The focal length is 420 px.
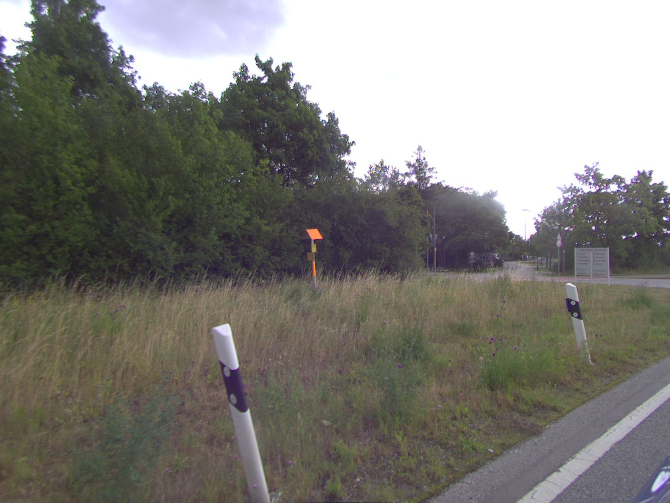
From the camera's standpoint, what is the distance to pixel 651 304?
36.7ft

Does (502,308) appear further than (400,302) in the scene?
No

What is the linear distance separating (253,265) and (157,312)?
6.31 meters

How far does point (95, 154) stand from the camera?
40.9ft

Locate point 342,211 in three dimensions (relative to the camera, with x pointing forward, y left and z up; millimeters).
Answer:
(17840, -326, 1650)

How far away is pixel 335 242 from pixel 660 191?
39.7m

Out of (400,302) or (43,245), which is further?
(43,245)

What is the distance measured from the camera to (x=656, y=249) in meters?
40.2

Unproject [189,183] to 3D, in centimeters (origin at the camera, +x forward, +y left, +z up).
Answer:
(1167, 402, 181)

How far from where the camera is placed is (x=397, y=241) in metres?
17.4

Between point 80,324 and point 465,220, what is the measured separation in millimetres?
60676

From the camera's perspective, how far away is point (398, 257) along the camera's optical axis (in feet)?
59.0

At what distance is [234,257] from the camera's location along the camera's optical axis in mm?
13765

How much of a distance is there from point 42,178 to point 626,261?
46.0 metres

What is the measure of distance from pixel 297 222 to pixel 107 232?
6.59 meters

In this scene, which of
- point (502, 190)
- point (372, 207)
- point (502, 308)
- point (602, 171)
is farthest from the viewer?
point (502, 190)

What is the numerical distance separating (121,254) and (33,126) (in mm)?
3622

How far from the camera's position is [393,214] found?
1629cm

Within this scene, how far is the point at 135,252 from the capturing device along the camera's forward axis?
38.6 ft

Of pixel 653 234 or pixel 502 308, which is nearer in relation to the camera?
pixel 502 308

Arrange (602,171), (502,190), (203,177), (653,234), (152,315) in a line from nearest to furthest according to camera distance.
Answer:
(152,315) → (203,177) → (602,171) → (653,234) → (502,190)

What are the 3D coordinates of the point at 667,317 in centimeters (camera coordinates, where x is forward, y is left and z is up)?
(907, -745, -142)

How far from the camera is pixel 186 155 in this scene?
11.8 metres
